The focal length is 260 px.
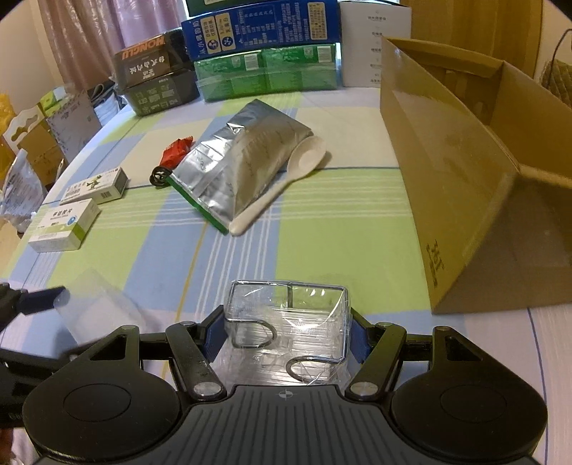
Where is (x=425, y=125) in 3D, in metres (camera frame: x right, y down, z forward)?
(0.109, -0.095, 0.172)

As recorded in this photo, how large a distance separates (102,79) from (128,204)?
5.509 feet

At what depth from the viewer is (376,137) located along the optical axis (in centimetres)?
32.3

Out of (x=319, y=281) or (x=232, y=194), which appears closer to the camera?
(x=319, y=281)

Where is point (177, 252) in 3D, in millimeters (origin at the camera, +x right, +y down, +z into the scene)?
(-102, 5, 242)

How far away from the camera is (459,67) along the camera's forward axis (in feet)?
0.864

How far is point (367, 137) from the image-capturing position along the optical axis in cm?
32.4

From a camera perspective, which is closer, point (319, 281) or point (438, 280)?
point (438, 280)

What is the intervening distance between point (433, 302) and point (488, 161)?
11.5cm

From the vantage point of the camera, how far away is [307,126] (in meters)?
0.356

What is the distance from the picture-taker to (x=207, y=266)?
0.228 m

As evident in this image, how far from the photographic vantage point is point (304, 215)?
0.252m

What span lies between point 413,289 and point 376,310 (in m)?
0.036

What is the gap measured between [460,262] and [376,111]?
0.333 metres

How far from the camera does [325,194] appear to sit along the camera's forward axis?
0.266 m

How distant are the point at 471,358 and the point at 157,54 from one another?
609 mm

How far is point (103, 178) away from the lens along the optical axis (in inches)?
12.30

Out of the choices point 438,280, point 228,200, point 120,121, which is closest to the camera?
point 438,280

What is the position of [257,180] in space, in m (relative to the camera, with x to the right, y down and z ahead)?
(-0.029, -0.069, 0.269)

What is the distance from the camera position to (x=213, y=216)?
246 millimetres

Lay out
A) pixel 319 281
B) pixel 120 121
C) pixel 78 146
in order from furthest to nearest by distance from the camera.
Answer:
pixel 78 146, pixel 120 121, pixel 319 281

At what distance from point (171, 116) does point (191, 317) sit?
442 mm

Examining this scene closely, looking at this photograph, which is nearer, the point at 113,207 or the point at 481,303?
the point at 481,303
